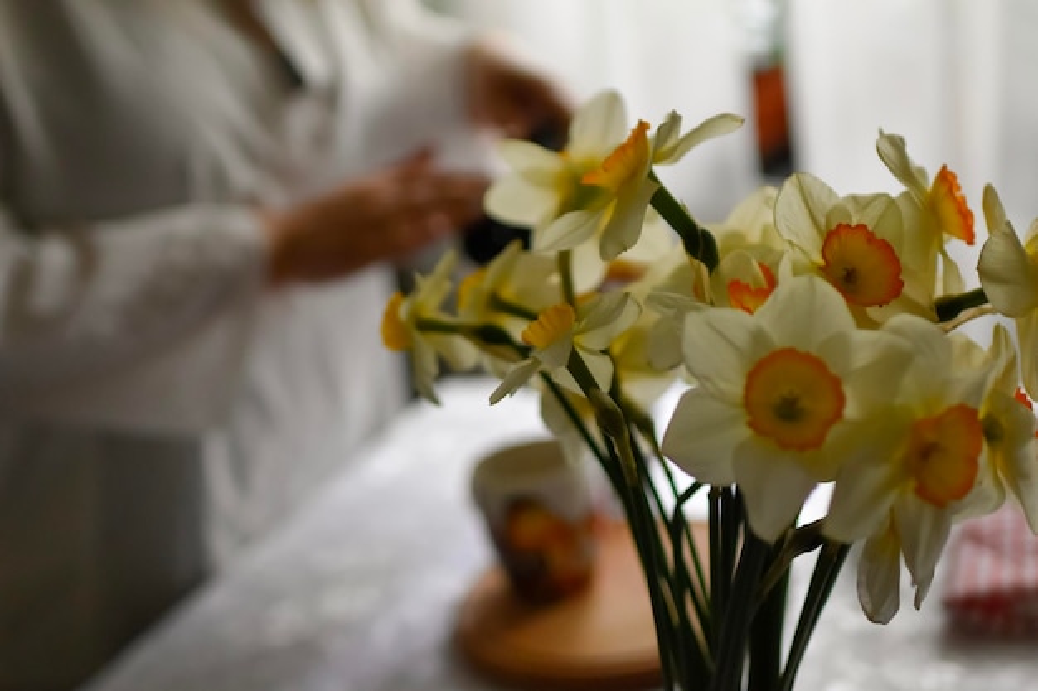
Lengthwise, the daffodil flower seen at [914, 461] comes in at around 0.087 m.
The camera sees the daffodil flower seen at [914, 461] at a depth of 0.490 m.
